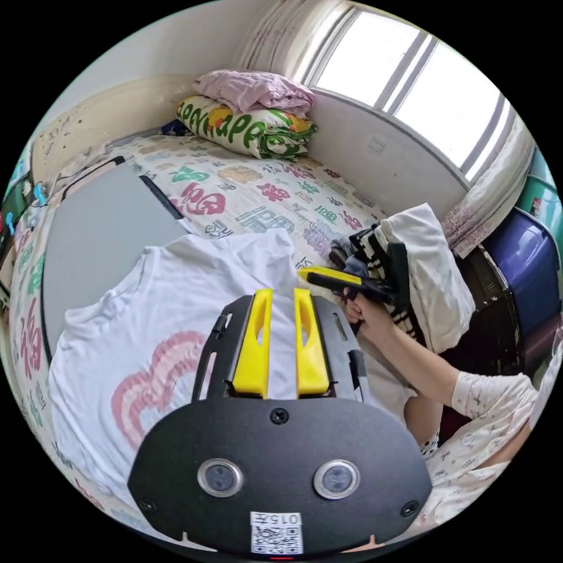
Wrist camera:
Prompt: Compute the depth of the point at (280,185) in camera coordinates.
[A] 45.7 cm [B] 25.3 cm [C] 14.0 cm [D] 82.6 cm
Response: D

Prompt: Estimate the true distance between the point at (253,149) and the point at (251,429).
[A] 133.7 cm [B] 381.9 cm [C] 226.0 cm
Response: A

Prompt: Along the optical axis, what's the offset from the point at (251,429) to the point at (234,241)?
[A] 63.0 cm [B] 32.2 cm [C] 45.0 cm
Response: C

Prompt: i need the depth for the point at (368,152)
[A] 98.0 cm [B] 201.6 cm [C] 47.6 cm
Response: A

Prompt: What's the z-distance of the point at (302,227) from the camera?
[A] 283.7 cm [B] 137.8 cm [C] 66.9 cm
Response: C

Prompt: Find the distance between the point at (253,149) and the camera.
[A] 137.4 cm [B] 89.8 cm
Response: B

